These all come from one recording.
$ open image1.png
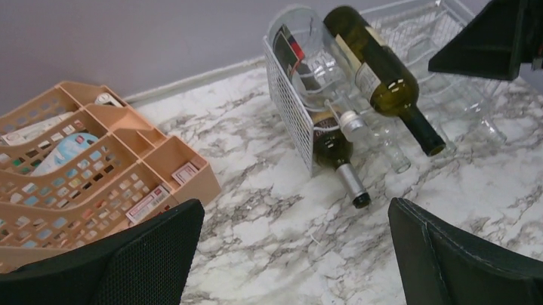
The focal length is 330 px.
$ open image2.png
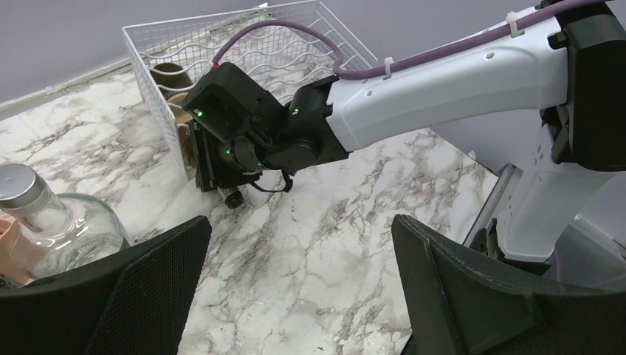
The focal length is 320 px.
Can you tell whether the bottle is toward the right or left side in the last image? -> Left
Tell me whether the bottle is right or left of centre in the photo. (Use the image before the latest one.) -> Right
